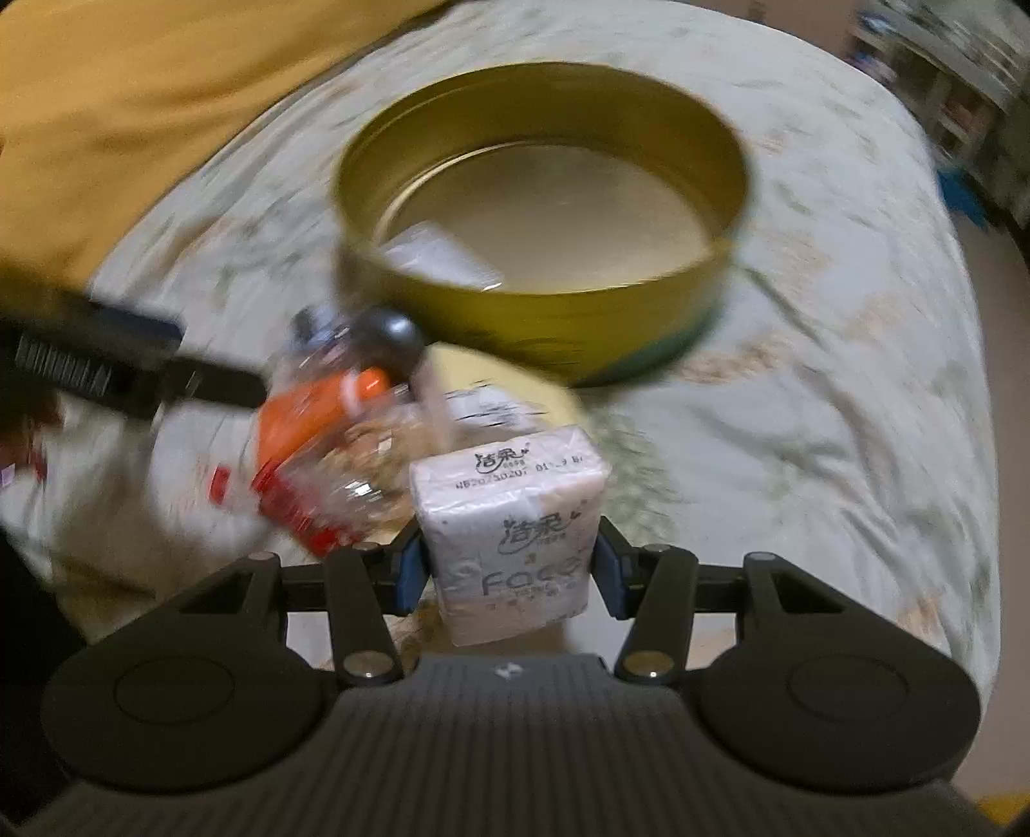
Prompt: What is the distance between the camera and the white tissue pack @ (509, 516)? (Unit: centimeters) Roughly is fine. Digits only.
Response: 10

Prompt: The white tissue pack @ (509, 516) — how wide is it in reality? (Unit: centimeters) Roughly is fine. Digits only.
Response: 4

